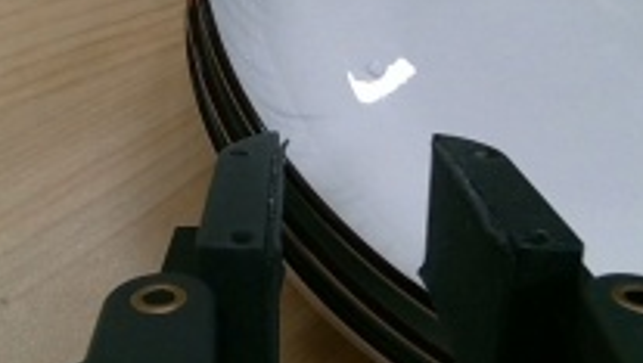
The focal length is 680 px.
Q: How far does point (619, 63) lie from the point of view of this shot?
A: The camera is 7.5 in from point (619, 63).
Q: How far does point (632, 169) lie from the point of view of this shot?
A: The camera is 6.9 in from point (632, 169).
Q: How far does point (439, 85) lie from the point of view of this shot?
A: The camera is 6.7 in from point (439, 85).
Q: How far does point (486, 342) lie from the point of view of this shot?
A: The camera is 3.1 in from point (486, 342).
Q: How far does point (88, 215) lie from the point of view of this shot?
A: The camera is 5.6 in from point (88, 215).
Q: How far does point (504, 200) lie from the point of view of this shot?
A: The camera is 3.2 in from point (504, 200).
